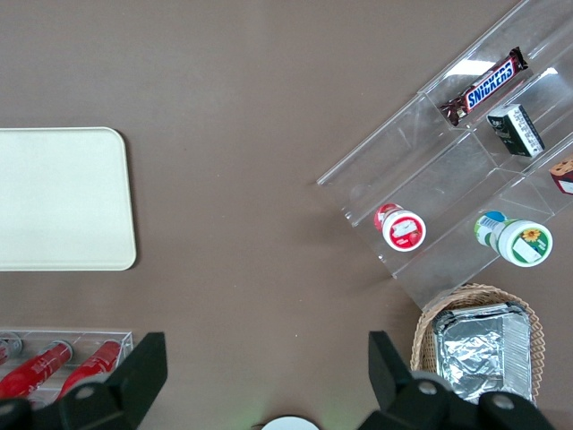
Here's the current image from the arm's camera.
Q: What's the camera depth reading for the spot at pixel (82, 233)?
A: 24.8 in
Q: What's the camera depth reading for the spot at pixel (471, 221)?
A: 22.5 in
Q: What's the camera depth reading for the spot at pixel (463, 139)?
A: 22.2 in
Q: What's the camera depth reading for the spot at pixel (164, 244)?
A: 24.8 in
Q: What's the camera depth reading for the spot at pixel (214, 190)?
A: 24.0 in
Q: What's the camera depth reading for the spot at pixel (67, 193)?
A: 24.3 in
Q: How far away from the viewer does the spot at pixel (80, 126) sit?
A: 23.3 in
